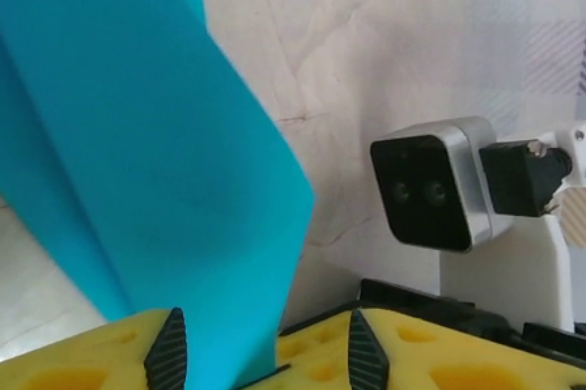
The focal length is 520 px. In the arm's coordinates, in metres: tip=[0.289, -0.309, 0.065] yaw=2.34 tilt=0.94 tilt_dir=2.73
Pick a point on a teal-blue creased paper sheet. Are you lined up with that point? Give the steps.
Teal-blue creased paper sheet: pixel (62, 54)
Where the gripper would land if lowered vertically: (117, 277)
Gap right in the picture: about -0.011 m
Gap up in the picture: about 0.051 m
Picture right, in the arm's axes = (cos(yaw), sin(yaw)) = (cos(2.34), sin(2.34)) = (-0.696, 0.718)
Picture up, in the arm's axes = (-sin(yaw), cos(yaw)) = (-0.718, -0.696)
Move = gap right * picture right + gap up * picture up = -0.011 * (-0.696, 0.718) + 0.051 * (-0.718, -0.696) = (-0.029, -0.043) m
New position = tip + move = (0.289, -0.309) + (-0.029, -0.043) = (0.260, -0.352) m
Distance to move = sqrt((-0.029)^2 + (-0.043)^2) = 0.052 m
Lined up (within 0.02 m)? 0.052 >= 0.02, so no
